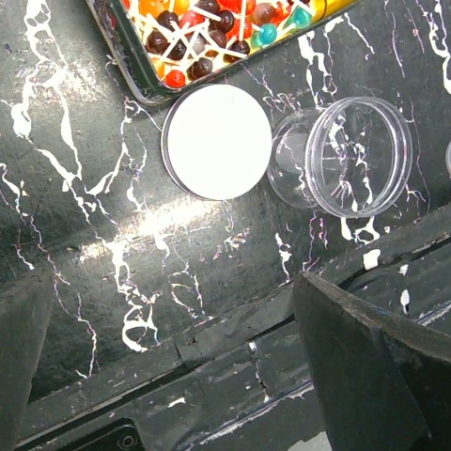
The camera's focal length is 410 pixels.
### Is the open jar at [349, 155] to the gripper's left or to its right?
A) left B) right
B)

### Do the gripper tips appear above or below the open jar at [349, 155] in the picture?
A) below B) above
A)

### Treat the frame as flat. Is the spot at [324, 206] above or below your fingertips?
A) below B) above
B)

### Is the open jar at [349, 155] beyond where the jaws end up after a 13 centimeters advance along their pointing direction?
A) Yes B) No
A)

